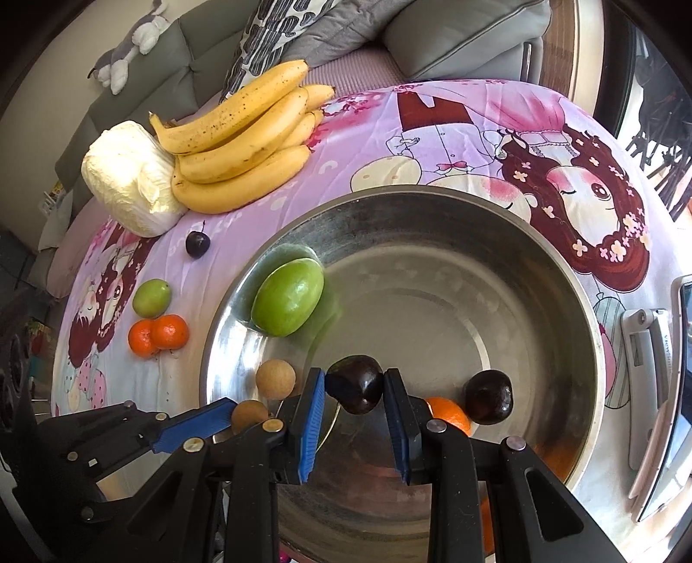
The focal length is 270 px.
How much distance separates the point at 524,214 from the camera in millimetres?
157

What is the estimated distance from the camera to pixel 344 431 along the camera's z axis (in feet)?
0.48

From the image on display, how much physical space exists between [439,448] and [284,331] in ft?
0.38

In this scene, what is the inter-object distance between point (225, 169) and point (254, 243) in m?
0.09

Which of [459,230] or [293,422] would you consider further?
[459,230]

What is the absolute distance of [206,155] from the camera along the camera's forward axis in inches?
8.50

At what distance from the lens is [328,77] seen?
0.35 metres

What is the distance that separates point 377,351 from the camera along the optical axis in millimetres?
160

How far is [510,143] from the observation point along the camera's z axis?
0.19 metres

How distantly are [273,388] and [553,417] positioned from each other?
0.538ft

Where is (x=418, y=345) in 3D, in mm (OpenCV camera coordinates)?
(40, 24, 155)

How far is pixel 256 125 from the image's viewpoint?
0.690 ft

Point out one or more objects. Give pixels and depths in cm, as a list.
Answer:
- orange fruit [448,412]: 11.0 cm
- dark plum [356,389]: 11.4 cm

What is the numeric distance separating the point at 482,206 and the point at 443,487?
14.7cm

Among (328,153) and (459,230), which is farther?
(328,153)

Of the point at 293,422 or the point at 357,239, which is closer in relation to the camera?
the point at 293,422

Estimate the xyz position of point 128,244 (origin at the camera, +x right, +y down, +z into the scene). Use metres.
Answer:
(-0.382, -0.106, 0.328)

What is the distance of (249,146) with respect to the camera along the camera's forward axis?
0.694 feet
